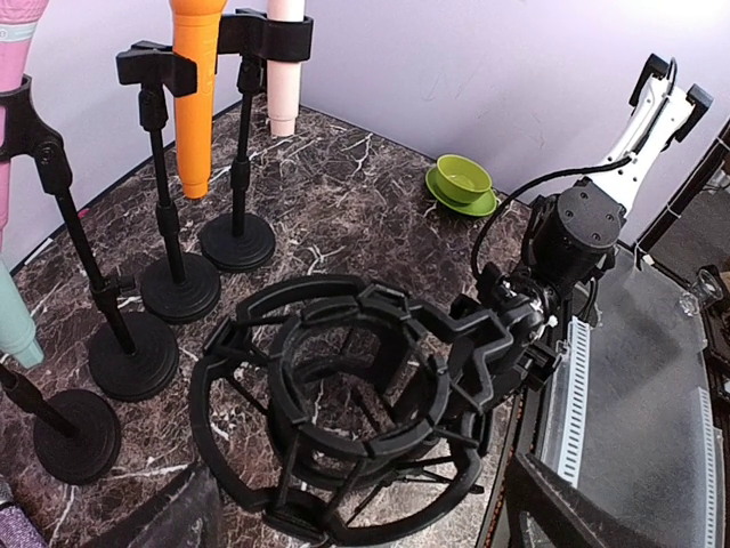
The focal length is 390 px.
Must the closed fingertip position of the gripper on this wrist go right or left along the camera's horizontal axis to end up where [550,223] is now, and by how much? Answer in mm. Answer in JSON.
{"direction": "right", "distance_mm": 151}

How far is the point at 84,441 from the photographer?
1.035ft

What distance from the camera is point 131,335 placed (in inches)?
15.91

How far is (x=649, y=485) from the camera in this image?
0.419 meters

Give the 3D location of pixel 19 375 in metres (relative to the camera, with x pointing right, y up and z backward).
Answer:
(-0.270, -0.080, -0.227)

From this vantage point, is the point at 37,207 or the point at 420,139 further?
the point at 420,139

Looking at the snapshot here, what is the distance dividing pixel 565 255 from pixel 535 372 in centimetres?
9.6

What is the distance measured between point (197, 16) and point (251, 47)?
0.111m

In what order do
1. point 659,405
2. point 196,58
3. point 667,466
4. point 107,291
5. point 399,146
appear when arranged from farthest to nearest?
1. point 399,146
2. point 659,405
3. point 667,466
4. point 107,291
5. point 196,58

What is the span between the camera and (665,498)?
0.407 m

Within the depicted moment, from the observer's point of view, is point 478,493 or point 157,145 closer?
point 157,145

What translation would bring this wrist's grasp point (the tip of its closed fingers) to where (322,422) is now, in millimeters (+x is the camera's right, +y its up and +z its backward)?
(-40, -110, -323)

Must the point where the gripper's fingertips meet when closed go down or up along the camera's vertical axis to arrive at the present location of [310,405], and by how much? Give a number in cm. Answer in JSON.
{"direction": "down", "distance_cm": 9.3}

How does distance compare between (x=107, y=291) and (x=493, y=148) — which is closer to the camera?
(x=107, y=291)

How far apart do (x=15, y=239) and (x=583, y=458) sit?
0.874m

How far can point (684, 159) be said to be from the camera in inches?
23.84

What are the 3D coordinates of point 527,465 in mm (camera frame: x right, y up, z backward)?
(42, -46, -81)

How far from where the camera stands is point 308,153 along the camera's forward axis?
0.728m

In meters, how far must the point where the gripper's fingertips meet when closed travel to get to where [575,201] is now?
0.277

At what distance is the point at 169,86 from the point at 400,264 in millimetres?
422

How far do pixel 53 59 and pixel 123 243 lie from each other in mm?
289

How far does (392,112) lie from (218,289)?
60.9 cm

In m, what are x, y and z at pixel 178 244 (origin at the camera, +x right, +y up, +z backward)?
(-0.202, 0.035, -0.415)

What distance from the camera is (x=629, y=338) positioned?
0.605 m

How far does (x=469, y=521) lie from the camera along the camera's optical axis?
1.210 ft

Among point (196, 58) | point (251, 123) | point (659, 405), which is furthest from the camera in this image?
point (251, 123)

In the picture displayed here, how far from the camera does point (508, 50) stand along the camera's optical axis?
649 mm
